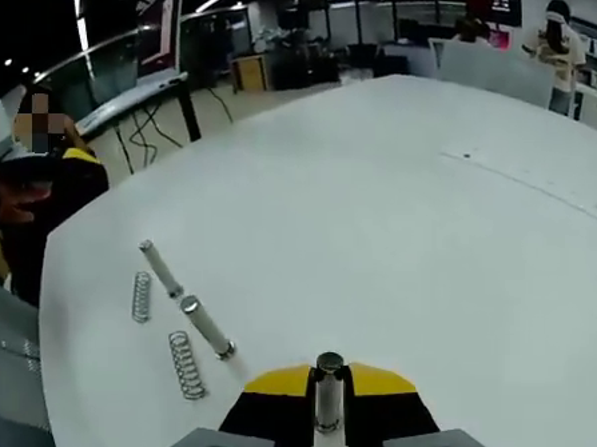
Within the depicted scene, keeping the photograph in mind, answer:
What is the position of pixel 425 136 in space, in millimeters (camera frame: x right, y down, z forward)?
(216, -155, 441)

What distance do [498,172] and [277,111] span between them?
1.723ft

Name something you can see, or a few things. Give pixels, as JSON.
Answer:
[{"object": "end pin", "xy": [329, 387]}]

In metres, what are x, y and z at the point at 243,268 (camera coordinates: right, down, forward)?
(-0.050, 0.041, 0.254)

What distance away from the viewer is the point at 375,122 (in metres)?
0.522

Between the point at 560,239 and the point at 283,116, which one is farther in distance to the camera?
the point at 283,116

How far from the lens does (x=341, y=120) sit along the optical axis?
0.549 metres

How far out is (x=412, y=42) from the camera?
3525 mm

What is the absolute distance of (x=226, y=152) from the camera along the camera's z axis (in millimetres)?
504

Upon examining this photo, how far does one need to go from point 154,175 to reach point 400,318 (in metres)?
0.496

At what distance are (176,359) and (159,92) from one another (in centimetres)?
53.1

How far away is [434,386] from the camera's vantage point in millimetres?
139

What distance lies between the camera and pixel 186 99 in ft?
2.417

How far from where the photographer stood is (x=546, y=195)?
10.59 inches

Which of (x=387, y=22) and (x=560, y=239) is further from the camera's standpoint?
(x=387, y=22)

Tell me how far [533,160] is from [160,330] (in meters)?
0.564

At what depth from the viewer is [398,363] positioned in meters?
0.158
